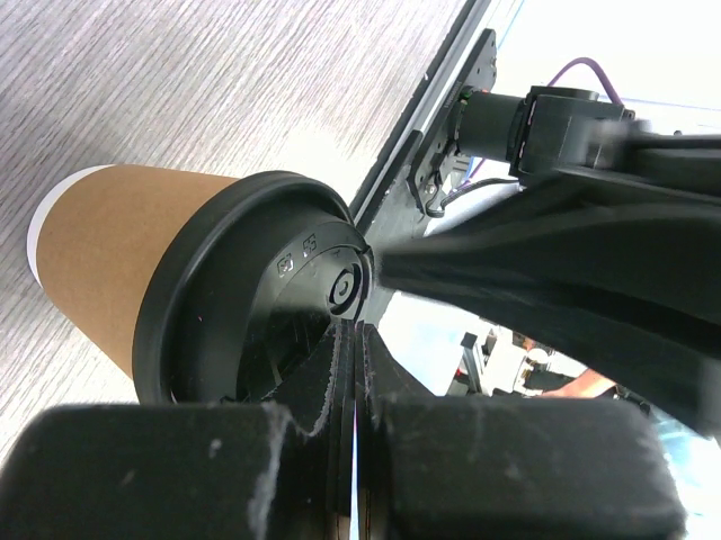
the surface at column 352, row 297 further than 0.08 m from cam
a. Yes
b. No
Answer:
a.
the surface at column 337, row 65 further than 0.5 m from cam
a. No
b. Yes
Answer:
a.
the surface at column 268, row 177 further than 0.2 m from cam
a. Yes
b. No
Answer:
b.
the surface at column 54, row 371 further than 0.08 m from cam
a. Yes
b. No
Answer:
a.
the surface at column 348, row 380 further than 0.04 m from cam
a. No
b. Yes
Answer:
b.
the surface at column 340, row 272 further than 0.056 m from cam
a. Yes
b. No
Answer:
a.
